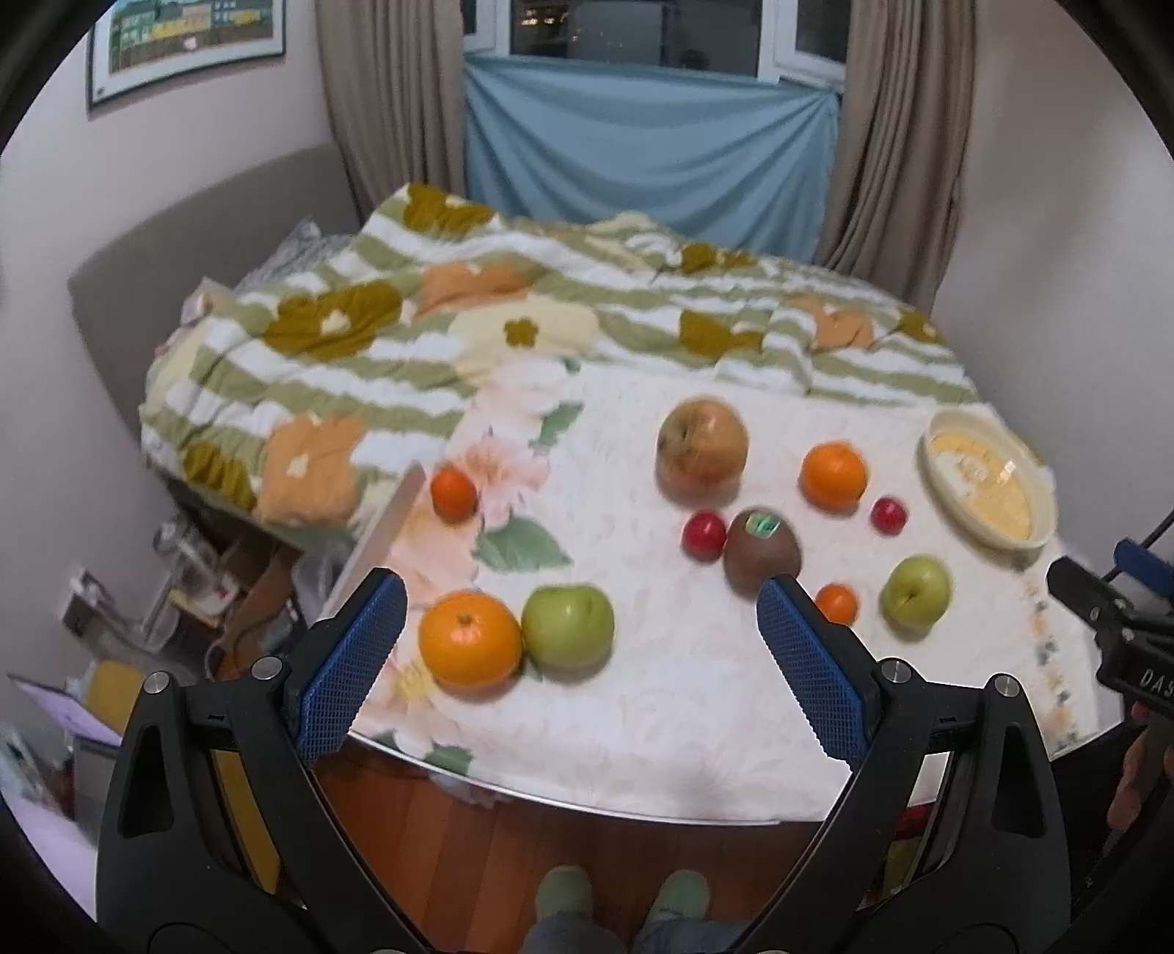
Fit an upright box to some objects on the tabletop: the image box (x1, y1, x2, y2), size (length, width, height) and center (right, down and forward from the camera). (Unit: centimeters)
- large orange fruit: [418, 591, 522, 691]; [5.3, 5.0, 4.6]; [-6.2, 9.8, 23.6] cm
- green apple: [521, 585, 615, 672]; [4.7, 3.8, 4.6]; [-1.0, 9.1, 24.5] cm
- green apple: [880, 555, 952, 630]; [5.0, 4.2, 4.7]; [23.1, 9.0, 25.3] cm
- pomegranate: [656, 397, 749, 504]; [6.1, 4.7, 6.6]; [8.2, -1.1, 32.6] cm

